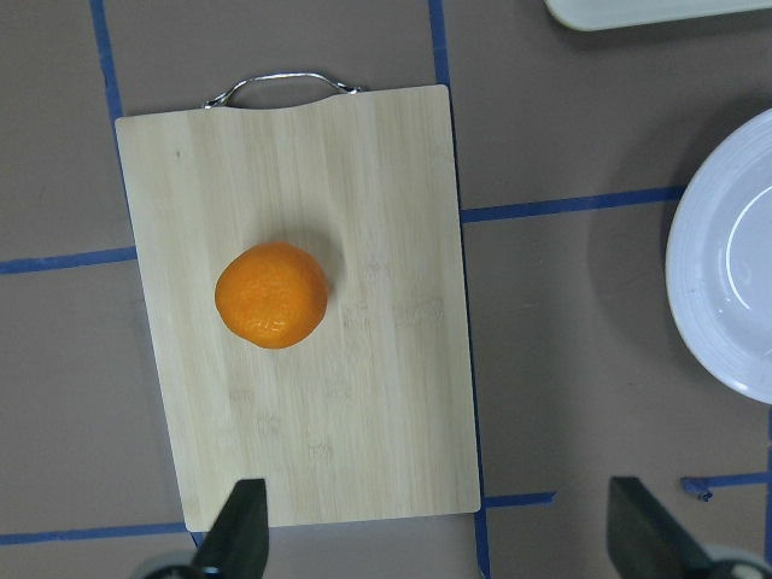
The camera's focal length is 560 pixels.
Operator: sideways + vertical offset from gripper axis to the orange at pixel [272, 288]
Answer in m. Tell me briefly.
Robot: Move 0.089 m to the left and 0.037 m up.
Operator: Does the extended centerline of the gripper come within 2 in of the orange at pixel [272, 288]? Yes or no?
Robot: no
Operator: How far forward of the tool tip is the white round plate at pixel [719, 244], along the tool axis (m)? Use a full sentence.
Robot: Measured along the approach axis, the fingertips are short of the white round plate at pixel [719, 244] by 0.259 m.
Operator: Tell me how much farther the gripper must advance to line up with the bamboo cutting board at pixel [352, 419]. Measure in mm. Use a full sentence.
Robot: The forward distance from the fingertips along the gripper's axis to the bamboo cutting board at pixel [352, 419] is 277 mm.
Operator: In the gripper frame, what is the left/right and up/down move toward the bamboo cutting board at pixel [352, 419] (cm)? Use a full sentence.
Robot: The gripper should go 4.4 cm to the left and 7.6 cm down.
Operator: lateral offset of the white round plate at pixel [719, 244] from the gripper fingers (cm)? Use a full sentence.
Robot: The lateral shift required before the jaws line up with the white round plate at pixel [719, 244] is 22.7 cm to the right.
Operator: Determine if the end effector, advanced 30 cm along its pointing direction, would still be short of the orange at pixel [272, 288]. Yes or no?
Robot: no
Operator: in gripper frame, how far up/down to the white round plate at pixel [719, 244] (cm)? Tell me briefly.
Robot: It's 6.4 cm up in the gripper's frame.
